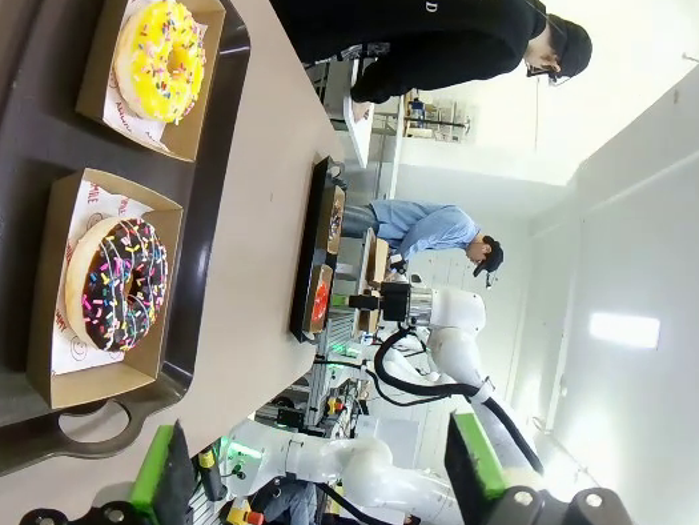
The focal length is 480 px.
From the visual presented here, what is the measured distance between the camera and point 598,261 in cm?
320.7

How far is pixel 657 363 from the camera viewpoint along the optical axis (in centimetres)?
221.5

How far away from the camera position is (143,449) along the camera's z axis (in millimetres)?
414

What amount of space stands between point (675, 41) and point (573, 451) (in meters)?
2.888

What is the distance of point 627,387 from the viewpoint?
8.042 ft

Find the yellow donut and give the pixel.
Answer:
(160, 60)

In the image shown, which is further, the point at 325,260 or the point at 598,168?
the point at 598,168

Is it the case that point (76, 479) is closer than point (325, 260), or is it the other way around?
point (76, 479)

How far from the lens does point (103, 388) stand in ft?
0.989

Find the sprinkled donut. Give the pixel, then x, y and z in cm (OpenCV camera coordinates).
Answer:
(119,283), at (-14.7, 1.3, 28.5)

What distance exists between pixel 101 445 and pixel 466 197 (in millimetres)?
4389

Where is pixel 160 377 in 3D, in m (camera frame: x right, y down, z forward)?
(-0.180, 0.110, 0.428)

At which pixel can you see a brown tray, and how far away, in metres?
(21, 267), 0.242 metres

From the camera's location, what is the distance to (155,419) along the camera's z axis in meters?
0.432

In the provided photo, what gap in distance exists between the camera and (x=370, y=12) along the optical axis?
0.922 metres

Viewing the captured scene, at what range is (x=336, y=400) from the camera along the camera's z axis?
2829 mm

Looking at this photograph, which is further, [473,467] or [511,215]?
[511,215]

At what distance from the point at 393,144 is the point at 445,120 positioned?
86.0 centimetres

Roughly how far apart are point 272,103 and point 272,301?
1.065 feet

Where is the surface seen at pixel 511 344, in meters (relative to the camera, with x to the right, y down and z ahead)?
(1.603, 0.799, 4.526)
